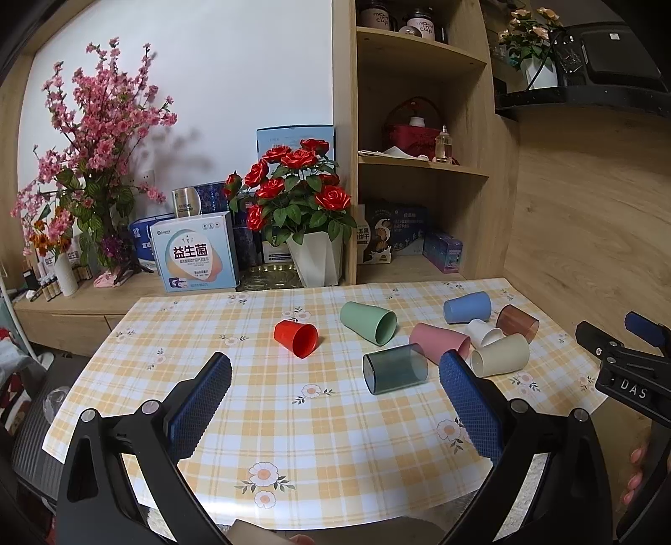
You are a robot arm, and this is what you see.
Query: If the photo were cut along a vertical line running between the white cup located at x=506, y=354 and the red cup located at x=299, y=337, which piece would hold the red cup located at x=299, y=337, the left or right one?
Result: left
Query: Putting the white cup located at x=506, y=354 and the red cup located at x=299, y=337 in a lunchbox without changing their sideways order in the image, on which side does the white cup located at x=506, y=354 end up: right or left?
Result: right
